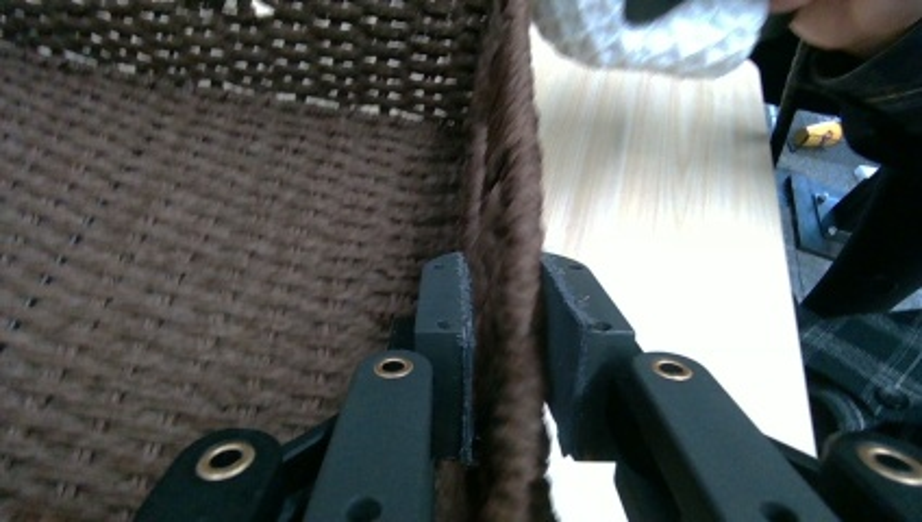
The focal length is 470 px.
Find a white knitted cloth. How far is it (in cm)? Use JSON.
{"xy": [696, 42], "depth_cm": 21.2}
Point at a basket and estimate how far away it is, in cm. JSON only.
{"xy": [259, 148], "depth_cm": 26.5}
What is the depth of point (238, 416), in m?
0.183
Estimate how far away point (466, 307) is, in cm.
8.9
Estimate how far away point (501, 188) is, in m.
0.113
